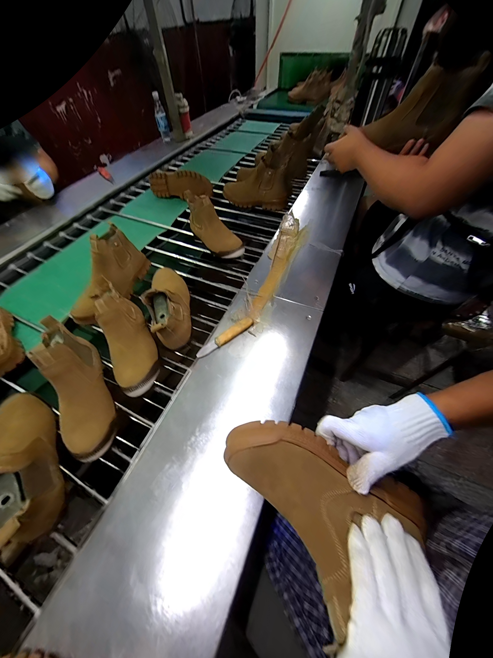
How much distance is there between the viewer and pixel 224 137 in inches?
58.09

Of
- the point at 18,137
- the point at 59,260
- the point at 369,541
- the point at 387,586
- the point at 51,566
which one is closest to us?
the point at 387,586

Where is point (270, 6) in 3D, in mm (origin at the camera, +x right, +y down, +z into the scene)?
(178, -2345, 1582)

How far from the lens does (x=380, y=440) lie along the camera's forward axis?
29.6 centimetres

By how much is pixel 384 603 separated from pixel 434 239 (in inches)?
27.31

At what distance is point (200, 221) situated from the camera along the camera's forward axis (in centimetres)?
74.5

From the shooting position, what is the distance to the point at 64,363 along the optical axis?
1.364 ft

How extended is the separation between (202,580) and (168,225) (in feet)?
3.334

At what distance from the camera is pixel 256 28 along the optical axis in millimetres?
1724

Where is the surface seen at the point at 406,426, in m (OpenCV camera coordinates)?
(0.217, 0.131, 0.294)

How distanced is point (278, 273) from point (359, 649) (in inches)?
25.82

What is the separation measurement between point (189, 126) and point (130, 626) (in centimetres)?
188.5

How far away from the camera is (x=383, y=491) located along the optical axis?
29.5cm

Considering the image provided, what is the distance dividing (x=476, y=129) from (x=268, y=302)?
434mm

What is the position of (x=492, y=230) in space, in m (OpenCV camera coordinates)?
(0.539, -0.217, 0.477)

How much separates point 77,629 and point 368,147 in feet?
3.246

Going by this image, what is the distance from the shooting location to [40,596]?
0.449 meters

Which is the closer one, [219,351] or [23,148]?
[219,351]

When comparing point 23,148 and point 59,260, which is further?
point 23,148

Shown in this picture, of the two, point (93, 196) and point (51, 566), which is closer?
point (51, 566)

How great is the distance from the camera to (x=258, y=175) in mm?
843

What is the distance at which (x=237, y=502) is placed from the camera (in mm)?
360

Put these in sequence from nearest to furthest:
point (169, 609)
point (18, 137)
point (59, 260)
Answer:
point (169, 609)
point (59, 260)
point (18, 137)
